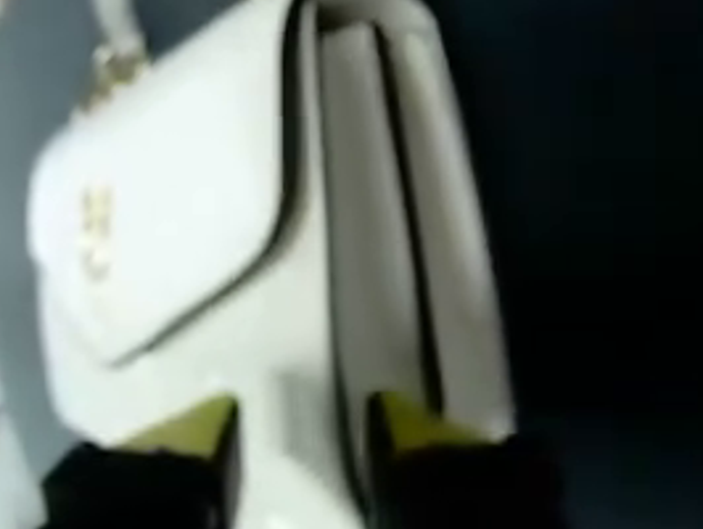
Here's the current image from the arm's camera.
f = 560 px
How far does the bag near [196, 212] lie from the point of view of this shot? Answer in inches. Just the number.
5.1
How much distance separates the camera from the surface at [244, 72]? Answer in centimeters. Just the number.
11.5
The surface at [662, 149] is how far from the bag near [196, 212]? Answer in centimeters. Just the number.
10.6
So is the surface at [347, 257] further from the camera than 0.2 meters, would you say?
no
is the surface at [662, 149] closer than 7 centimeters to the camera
no
